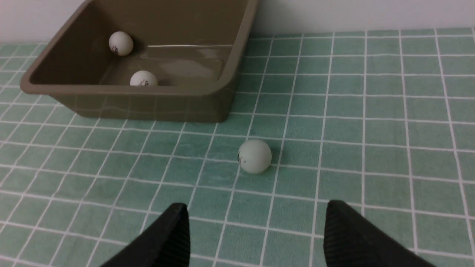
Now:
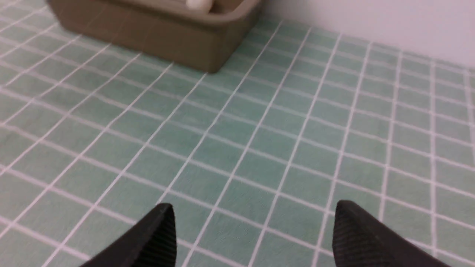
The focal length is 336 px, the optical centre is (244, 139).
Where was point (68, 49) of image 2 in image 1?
[94, 137]
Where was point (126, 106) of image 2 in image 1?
[159, 182]
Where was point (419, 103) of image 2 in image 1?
[429, 90]
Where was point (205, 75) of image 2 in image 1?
[217, 126]
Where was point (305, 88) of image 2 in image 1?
[313, 109]
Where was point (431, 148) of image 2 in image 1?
[452, 142]
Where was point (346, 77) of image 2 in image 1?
[350, 82]
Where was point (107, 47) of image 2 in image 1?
[125, 124]
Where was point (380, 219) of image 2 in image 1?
[413, 236]
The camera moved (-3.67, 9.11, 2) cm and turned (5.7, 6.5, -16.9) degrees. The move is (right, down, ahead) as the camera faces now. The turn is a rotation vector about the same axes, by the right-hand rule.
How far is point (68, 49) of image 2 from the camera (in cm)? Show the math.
In image 1: (94, 137)
Lens distortion: small
Corrected for the turn = (94, 137) rotated by (-5.7, -6.5, 16.9) degrees = (49, 119)
Parallax in y = 119 - 49 = 70 px
Pixels from centre = 119 - 139 = -20 px
Depth = (focal length * move down - pixels from centre * move ahead) / parallax = (336 * 9.11 - (-20) * 2) / 70 = (3060.96 - (-40)) / 70 = 3100.96 / 70 = 44.3 cm
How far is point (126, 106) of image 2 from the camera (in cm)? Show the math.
In image 1: (159, 182)
Lens distortion: small
Corrected for the turn = (159, 182) rotated by (-5.7, -6.5, 16.9) degrees = (102, 184)
Parallax in y = 184 - 106 = 78 px
Pixels from centre = 184 - 139 = 45 px
Depth = (focal length * move down - pixels from centre * move ahead) / parallax = (336 * 9.11 - 45 * 2) / 78 = (3060.96 - 90) / 78 = 2970.96 / 78 = 38.1 cm
